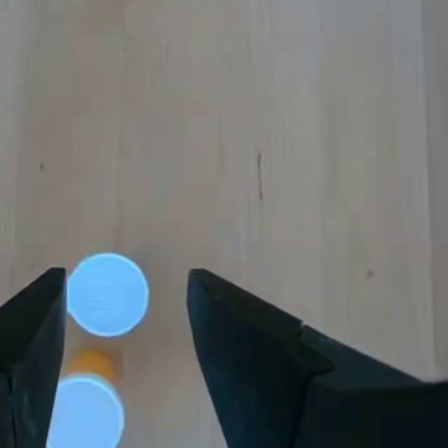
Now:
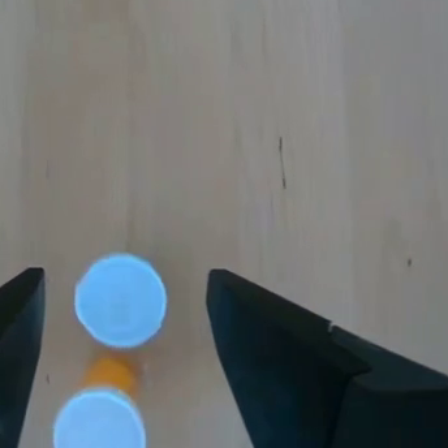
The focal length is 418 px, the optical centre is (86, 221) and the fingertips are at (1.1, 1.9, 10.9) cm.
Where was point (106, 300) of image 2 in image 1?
[93, 293]
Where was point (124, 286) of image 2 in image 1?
[110, 281]
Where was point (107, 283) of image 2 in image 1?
[95, 278]
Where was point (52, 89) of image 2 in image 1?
[49, 92]
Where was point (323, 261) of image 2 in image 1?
[294, 266]
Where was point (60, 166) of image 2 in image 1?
[54, 167]
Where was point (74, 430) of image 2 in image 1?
[61, 411]
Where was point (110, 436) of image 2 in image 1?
[93, 417]
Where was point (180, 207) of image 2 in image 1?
[164, 211]
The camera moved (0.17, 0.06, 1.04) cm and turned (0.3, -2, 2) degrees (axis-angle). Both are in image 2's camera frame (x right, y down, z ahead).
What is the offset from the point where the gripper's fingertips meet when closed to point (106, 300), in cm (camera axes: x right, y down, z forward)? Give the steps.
Same point in image 1: (93, 293)
Lens distortion: small
With the camera's turn undone = (93, 293) rotated by (-0.3, 2, -2) degrees = (110, 295)
Disparity in y = 295 - 300 = -5 px, too small to triangulate
Depth ≈ 11.8 cm
Right of the camera = (x - centre x) * depth / focal length = (106 - 86) * 11.8 / 418 = 0.6 cm
Down from the camera = (y - centre y) * depth / focal length = (300 - 221) * 11.8 / 418 = 2.2 cm
From the fingertips = (right, down, depth) - fingertips = (0.6, 2.2, 11.8) - (1.1, 1.9, 10.9) = (-0.5, 0.3, 0.9) cm
Would closing now pinch that exact spot? maybe
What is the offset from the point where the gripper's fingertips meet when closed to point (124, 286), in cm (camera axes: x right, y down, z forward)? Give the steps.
Same point in image 1: (110, 281)
Lens distortion: small
With the camera's turn undone = (110, 281) rotated by (-0.3, 2, -2) degrees = (127, 282)
Disparity in y = 282 - 286 = -4 px, too small to triangulate
Depth ≈ 11.8 cm
Right of the camera = (x - centre x) * depth / focal length = (124 - 86) * 11.8 / 418 = 1.1 cm
Down from the camera = (y - centre y) * depth / focal length = (286 - 221) * 11.8 / 418 = 1.8 cm
From the fingertips = (right, down, depth) - fingertips = (1.1, 1.8, 11.8) - (1.1, 1.9, 10.9) = (0.0, -0.1, 0.9) cm
Would closing now pinch that exact spot? maybe
